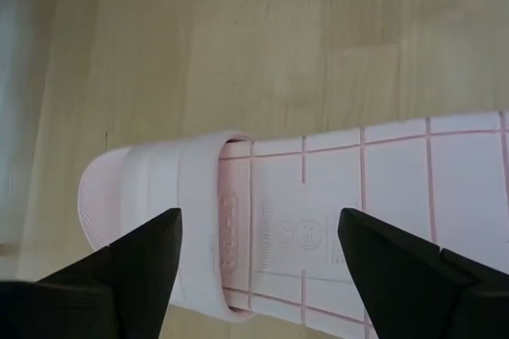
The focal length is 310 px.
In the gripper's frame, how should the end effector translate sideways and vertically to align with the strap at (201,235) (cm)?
Go 2.1 cm to the left and 2.2 cm down.
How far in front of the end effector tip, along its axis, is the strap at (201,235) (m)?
About 0.028 m, forward only.
